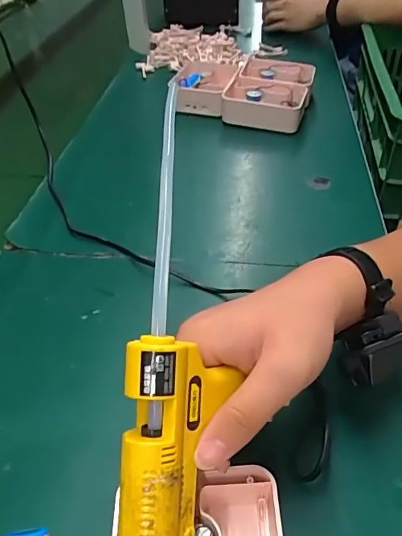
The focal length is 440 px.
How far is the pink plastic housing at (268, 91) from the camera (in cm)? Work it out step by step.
Endpoints: (227, 87), (309, 101)
Real span ≈ 14.4 cm
Span in pixels = √((309 - 227)² + (101 - 87)²) = 83 px
Depth = focal length · real span / span in pixels = 440 · 14.4 / 83 = 76.3 cm
